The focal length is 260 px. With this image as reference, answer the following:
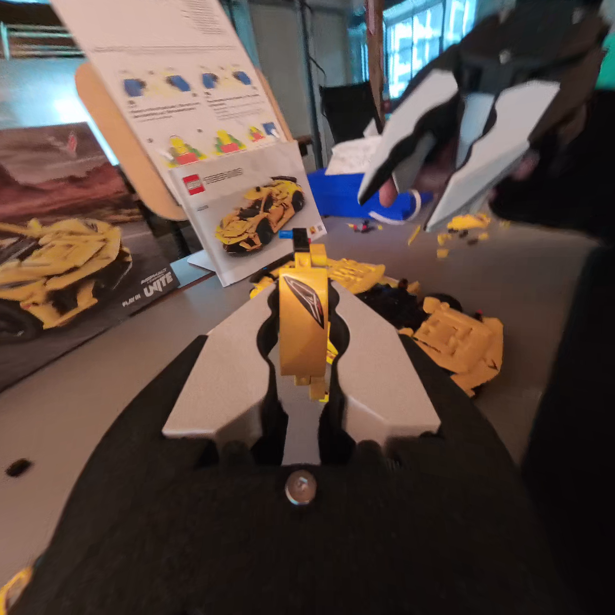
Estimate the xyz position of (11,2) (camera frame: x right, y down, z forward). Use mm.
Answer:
(-3171, -3263, 2760)

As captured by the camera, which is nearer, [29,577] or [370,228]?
[29,577]

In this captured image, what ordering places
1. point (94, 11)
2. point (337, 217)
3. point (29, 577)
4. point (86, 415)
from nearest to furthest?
point (29, 577) → point (86, 415) → point (94, 11) → point (337, 217)

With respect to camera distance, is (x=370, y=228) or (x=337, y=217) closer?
(x=370, y=228)

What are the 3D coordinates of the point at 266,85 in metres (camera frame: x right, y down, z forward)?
(-0.084, -0.455, 0.529)

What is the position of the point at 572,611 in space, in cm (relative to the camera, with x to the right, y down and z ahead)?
(4.1, 4.7, 4.0)

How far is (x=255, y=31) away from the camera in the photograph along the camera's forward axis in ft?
11.881

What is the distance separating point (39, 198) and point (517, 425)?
0.555 metres

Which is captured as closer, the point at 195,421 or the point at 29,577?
the point at 195,421

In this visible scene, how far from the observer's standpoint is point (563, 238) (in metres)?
0.382

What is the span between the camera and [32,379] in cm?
33.4

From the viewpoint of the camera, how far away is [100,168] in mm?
369

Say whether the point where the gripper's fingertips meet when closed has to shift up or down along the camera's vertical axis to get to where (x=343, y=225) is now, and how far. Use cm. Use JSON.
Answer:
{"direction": "up", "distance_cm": 17.8}

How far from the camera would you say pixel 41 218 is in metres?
0.329

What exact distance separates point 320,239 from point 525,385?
0.434 m

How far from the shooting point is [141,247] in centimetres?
42.4

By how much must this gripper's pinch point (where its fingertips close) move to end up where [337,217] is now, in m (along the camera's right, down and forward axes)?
(0.076, -0.217, 0.513)

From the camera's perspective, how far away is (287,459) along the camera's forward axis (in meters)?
0.196

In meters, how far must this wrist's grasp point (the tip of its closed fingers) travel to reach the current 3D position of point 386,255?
0.330

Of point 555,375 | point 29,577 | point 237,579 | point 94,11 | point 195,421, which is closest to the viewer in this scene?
point 237,579

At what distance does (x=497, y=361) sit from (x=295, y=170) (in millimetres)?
486

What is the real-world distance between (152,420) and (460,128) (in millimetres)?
258

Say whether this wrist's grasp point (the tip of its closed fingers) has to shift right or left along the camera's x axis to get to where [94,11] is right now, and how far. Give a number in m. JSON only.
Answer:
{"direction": "left", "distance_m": 0.308}

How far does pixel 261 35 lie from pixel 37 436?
17.376 feet

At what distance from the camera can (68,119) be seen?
3013 mm

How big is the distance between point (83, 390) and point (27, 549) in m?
0.157

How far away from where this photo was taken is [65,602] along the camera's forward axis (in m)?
0.038
